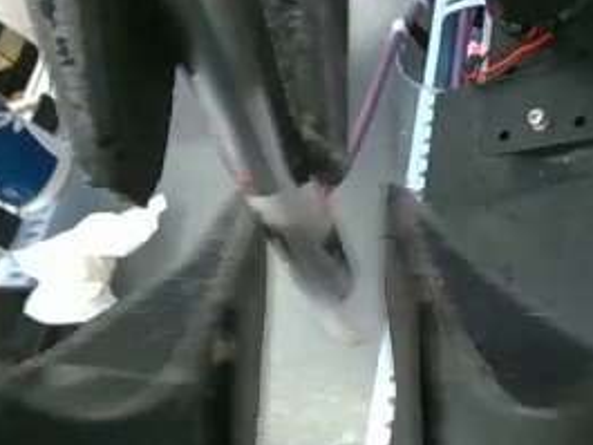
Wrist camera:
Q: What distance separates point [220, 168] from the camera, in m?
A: 0.588 m
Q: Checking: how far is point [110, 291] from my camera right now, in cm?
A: 60.5 cm
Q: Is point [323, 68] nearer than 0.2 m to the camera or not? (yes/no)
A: yes
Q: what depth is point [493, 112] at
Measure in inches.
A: 17.6 in
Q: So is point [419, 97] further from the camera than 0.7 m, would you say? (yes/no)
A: no
